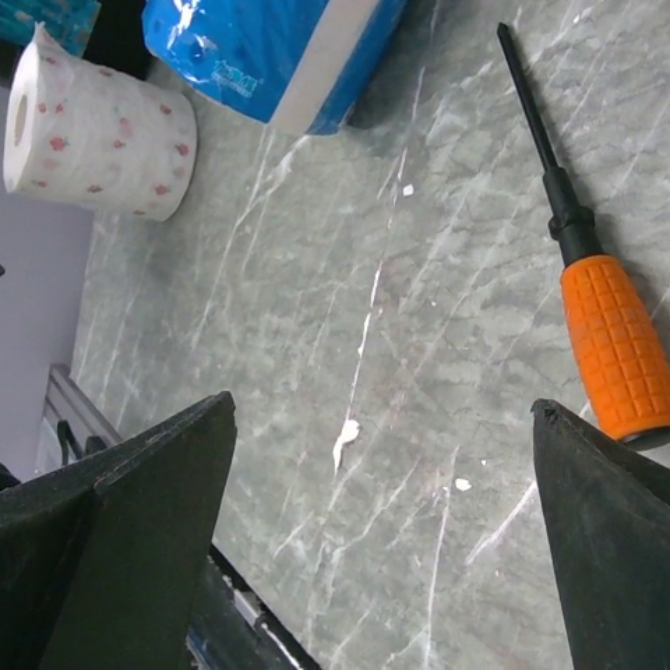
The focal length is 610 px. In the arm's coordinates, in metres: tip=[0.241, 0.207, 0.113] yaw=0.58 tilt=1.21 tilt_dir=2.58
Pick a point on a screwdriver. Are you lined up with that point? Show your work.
Screwdriver: pixel (624, 369)
Spot straight below the gripper: (599, 412)
Offset right in the image ≈ 0.024 m
Offset up in the image ≈ 0.012 m
Image right, in the arm's axes = (cos(yaw), sin(yaw)) = (cos(0.58), sin(0.58)) = (0.836, 0.548)
Image up, in the arm's axes = (-sin(yaw), cos(yaw)) = (-0.548, 0.836)
Move = offset right × image right + offset up × image up = 0.024 × (0.836, 0.548) + 0.012 × (-0.548, 0.836) = (0.013, 0.023) m
Goal = tip + move = (0.241, 0.207) + (0.013, 0.023) = (0.254, 0.230) m
Length of the move = √(0.013² + 0.023²) = 0.026 m
Lined up (within 0.02 m)? 0.026 ≥ 0.02, so no
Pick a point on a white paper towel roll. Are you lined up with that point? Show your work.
White paper towel roll: pixel (98, 154)
Spot straight below the gripper: (599, 412)
Offset right in the image ≈ -0.341 m
Offset up in the image ≈ 0.190 m
Image right, in the arm's axes = (cos(yaw), sin(yaw)) = (cos(0.58), sin(0.58)) = (0.836, 0.548)
Image up, in the arm's axes = (-sin(yaw), cos(yaw)) = (-0.548, 0.836)
Move = offset right × image right + offset up × image up = -0.341 × (0.836, 0.548) + 0.190 × (-0.548, 0.836) = (-0.389, -0.028) m
Goal = tip + move = (0.241, 0.207) + (-0.389, -0.028) = (-0.148, 0.179) m
Length of the move = √((-0.389)² + (-0.028)²) = 0.390 m
Lined up (within 0.02 m)? 0.390 ≥ 0.02, so no
